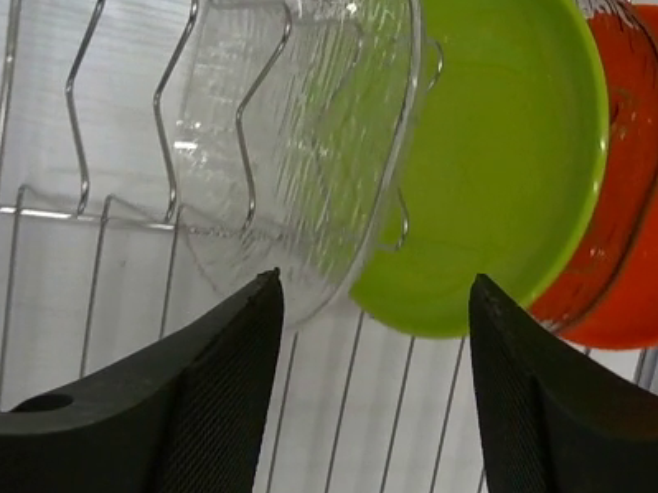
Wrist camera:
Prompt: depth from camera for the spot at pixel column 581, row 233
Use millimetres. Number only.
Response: 198

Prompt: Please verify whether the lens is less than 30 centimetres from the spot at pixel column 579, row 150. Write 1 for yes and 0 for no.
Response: 1

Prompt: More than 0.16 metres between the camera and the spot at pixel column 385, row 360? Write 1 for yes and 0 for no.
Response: 1

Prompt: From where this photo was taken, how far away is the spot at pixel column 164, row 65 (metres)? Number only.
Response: 0.290

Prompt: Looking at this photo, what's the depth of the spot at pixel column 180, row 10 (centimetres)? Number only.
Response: 28.7

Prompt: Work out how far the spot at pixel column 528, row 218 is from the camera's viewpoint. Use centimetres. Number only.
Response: 21.4

